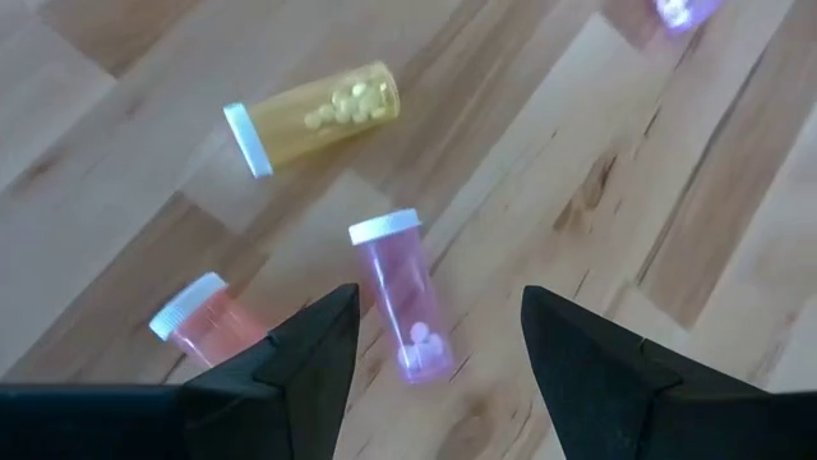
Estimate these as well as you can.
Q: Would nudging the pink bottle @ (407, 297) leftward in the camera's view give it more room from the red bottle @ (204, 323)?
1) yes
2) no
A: 2)
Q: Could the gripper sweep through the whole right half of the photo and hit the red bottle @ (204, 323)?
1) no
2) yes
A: 1)
